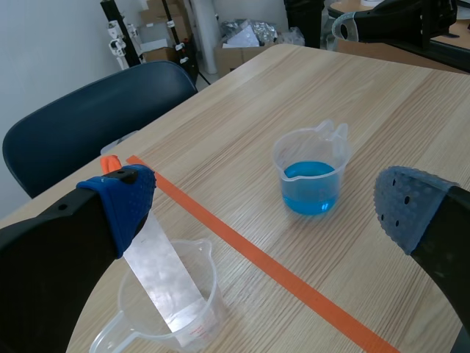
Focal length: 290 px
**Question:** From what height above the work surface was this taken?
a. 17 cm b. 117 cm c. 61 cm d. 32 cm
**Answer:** d.

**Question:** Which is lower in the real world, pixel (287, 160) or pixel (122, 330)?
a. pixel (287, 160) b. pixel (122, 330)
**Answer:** a.

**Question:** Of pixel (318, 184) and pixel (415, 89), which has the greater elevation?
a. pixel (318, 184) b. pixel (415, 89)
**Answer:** a.

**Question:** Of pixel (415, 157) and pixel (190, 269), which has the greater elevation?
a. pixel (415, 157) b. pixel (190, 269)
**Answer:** b.

